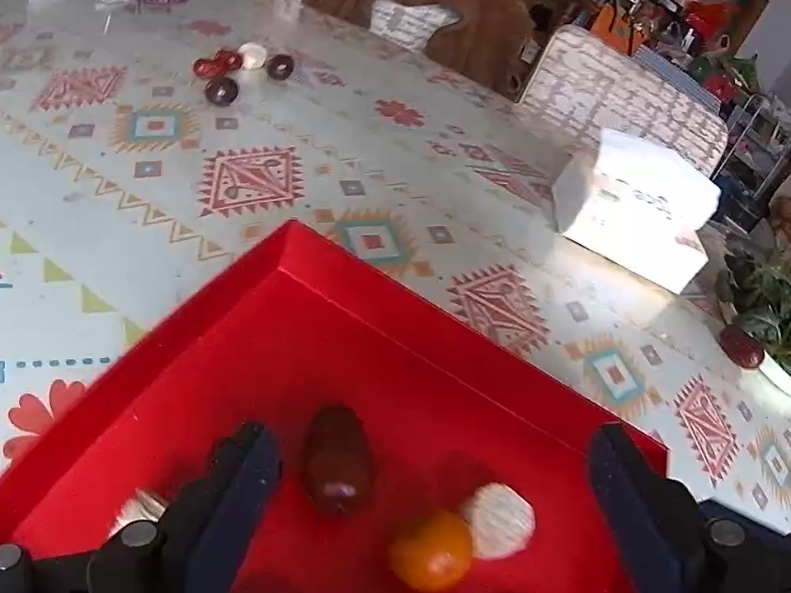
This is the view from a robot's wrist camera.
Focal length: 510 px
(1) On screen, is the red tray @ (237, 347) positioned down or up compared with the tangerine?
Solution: up
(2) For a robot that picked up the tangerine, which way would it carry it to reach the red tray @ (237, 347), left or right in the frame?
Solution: left
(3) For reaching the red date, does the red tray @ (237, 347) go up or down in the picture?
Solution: down
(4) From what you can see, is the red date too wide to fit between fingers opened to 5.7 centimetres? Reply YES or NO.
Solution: NO
